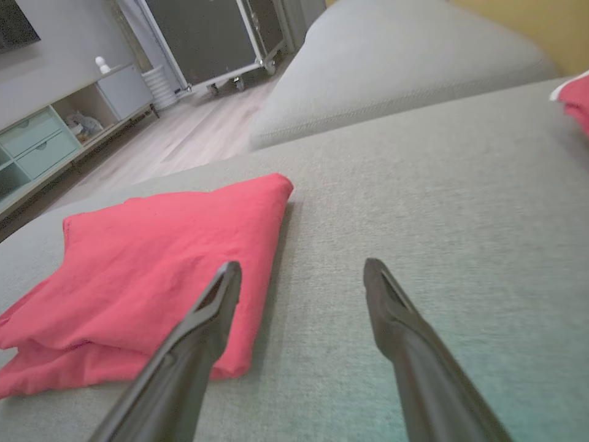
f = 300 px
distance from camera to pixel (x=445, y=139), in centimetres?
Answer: 26.7cm or so.
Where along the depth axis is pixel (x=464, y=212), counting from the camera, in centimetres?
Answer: I'd estimate 18.9cm.
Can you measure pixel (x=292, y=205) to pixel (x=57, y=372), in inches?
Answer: It's about 7.8in.
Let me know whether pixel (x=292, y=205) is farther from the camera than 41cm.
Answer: no
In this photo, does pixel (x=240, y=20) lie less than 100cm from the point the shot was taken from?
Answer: no
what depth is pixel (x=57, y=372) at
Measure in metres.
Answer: I'd estimate 0.183m.
